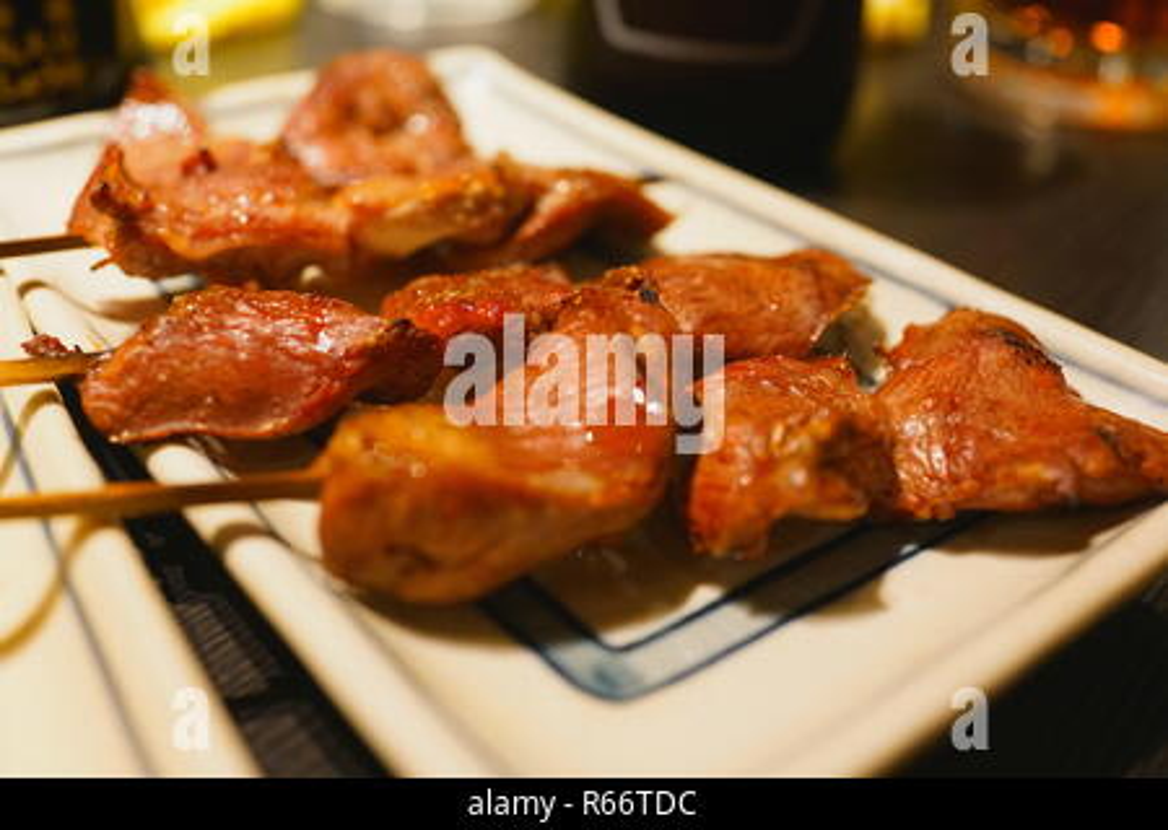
how wide the grilled chicken skewer seen at 333,188 is? Report lengths in millimeters. Roughly is fine.
Around 39 mm across.
Camera-to-grilled chicken skewer seen at 333,188 range? Report lengths in millimeters. Roughly is fine.
The camera is 309 mm from the grilled chicken skewer seen at 333,188.
